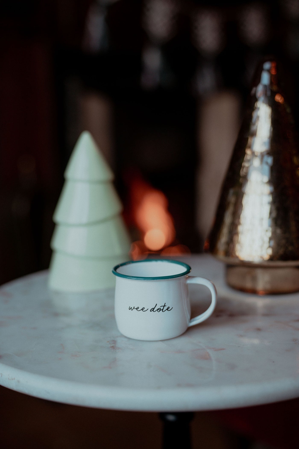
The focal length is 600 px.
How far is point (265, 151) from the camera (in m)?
0.566
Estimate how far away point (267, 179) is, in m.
0.561
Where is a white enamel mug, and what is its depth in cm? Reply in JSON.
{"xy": [156, 298], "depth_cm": 46.1}
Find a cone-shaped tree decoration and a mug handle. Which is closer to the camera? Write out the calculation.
Cone-shaped tree decoration: at (88, 224), depth ≈ 61.6 cm
Mug handle: at (213, 299), depth ≈ 48.3 cm
Compare the depths: 48.3 < 61.6
Closer to the camera: mug handle
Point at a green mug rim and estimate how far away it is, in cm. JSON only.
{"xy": [151, 277], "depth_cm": 45.6}
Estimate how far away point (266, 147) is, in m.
0.566
